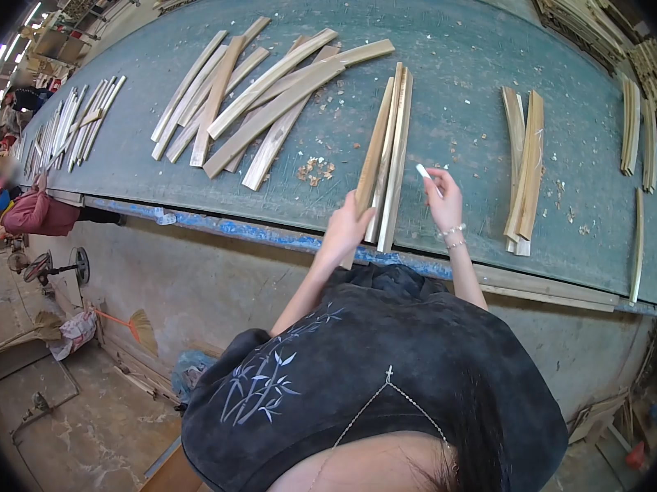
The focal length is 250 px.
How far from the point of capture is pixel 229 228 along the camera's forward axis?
23.98 inches

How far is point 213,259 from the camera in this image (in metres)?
1.47

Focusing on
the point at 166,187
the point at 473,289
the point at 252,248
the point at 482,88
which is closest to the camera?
the point at 473,289

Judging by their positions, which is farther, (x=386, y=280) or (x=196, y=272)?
(x=196, y=272)

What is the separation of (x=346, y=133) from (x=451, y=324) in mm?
465

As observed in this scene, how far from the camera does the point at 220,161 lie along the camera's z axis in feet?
1.81

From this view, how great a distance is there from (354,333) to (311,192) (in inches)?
15.70

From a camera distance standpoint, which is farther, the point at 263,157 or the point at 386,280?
the point at 263,157

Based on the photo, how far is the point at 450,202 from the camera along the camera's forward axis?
1.167ft

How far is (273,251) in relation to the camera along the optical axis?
54.07 inches

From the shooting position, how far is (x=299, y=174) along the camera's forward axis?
54.8 centimetres

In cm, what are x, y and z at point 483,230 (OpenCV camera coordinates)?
(34.5, -3.5, 48.5)

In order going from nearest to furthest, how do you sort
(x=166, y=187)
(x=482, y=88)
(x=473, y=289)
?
(x=473, y=289), (x=482, y=88), (x=166, y=187)

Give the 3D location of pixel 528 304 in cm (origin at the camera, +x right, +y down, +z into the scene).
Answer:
(131.1, 38.6, 124.1)

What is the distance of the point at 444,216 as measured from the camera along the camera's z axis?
35.4cm

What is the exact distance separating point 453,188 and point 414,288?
0.18m

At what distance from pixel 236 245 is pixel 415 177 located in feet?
3.83

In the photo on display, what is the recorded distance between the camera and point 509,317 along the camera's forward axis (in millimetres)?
1190

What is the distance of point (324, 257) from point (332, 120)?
346mm

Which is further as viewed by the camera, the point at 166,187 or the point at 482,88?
the point at 166,187

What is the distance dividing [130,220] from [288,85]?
6.114ft

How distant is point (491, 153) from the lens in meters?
0.47

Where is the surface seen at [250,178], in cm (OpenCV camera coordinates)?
(-17.9, -15.4, 54.6)
